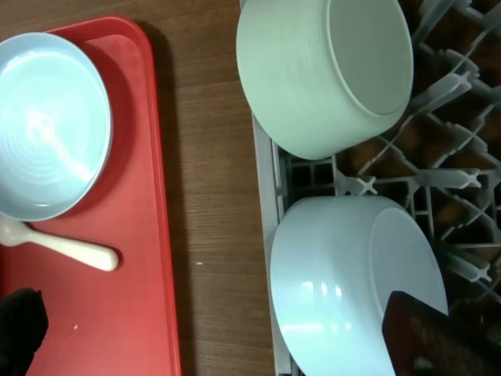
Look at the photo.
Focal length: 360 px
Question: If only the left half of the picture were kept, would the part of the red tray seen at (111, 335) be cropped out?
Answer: no

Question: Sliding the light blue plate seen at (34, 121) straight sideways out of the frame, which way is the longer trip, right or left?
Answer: right

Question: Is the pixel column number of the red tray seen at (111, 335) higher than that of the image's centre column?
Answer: no

